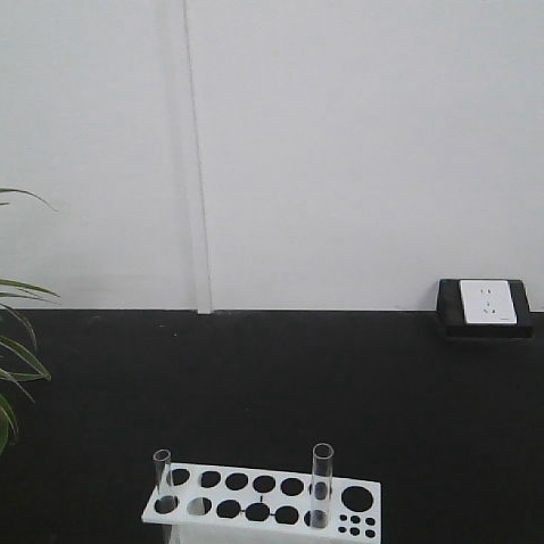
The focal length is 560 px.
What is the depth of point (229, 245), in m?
0.999
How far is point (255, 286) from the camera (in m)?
1.039
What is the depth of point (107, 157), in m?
0.945
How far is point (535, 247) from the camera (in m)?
1.004
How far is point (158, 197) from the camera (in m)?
0.965
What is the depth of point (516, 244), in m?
0.997
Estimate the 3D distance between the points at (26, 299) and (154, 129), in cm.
43.2
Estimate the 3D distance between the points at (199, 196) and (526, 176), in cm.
55.5
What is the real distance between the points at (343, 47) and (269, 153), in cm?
20.3
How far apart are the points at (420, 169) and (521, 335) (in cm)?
33.5
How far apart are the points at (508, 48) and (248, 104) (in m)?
0.411
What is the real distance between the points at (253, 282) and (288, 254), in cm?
8.8
